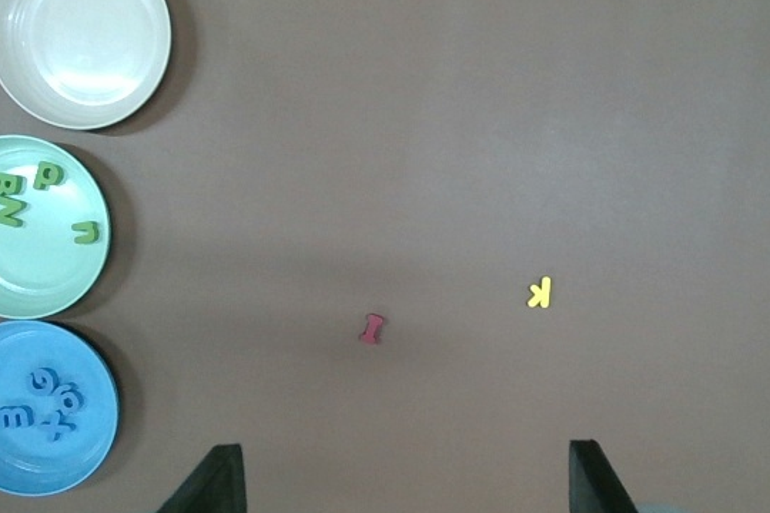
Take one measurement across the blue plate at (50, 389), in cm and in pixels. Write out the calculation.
True span ≈ 18.8 cm
Opposite edges: (52, 325), (52, 493)
Span in pixels = 493 - 325 = 168 px
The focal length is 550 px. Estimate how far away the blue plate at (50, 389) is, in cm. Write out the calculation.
Depth = focal length × true span / span in pixels = 550 × 18.8 / 168 = 61.5 cm
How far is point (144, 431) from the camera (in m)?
0.63
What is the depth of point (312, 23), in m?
0.59
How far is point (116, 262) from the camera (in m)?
0.62
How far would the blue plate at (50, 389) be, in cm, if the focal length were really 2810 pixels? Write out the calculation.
Depth = focal length × true span / span in pixels = 2810 × 18.8 / 168 = 314.5 cm
